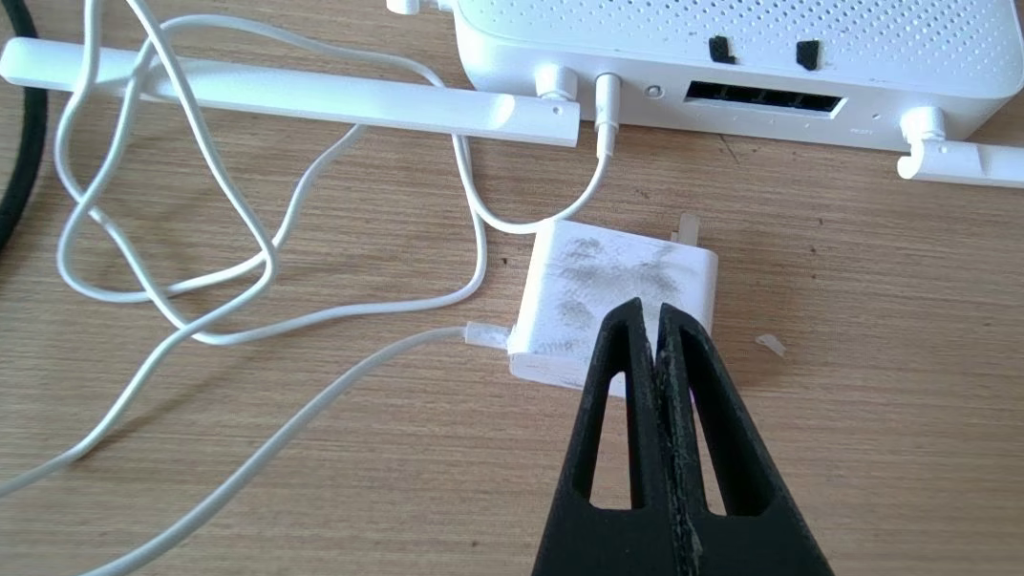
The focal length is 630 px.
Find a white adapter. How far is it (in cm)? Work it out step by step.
Position in the image: (598, 266)
Endpoints: (521, 306), (714, 299)
Size in the image = √((714 - 521)² + (306 - 299)²) = 193 px
True size ≈ 5.7 cm
Depth = focal length · true size / size in the image = 630 · 5.7 / 193 = 18.6 cm
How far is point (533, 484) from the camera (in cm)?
18.9
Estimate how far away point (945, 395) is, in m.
0.219
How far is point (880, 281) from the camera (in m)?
0.233
